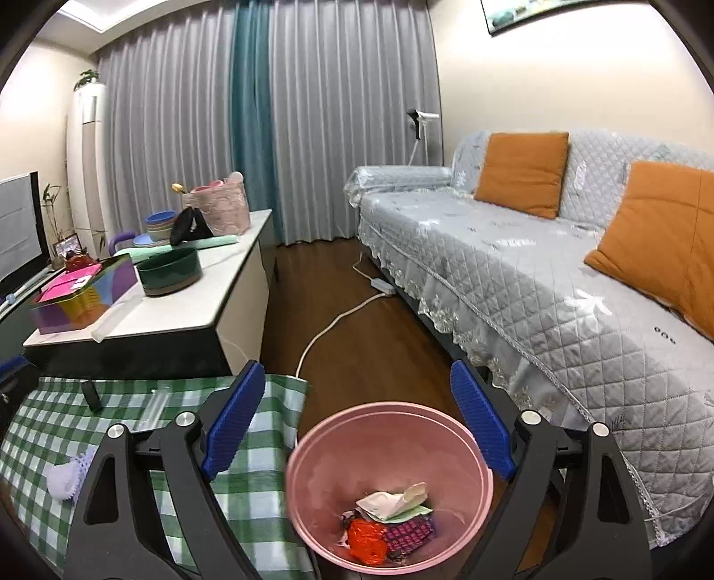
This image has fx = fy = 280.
[INFO] the pink bin near (312, 486) to the dark green bowl near (169, 272) straight line: 0.449 metres
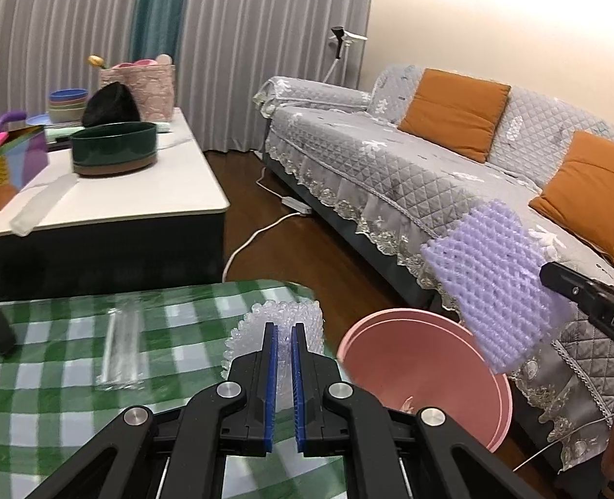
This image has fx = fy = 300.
[INFO] the point at (270, 158) to the pink bin near (495, 402) straight line: 1.587 metres
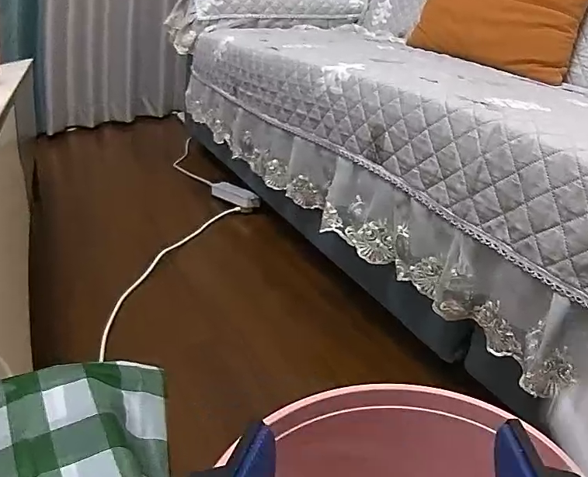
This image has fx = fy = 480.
[INFO] the grey quilted sofa near (544, 167) to the point at (206, 406) straight line: 0.543 metres
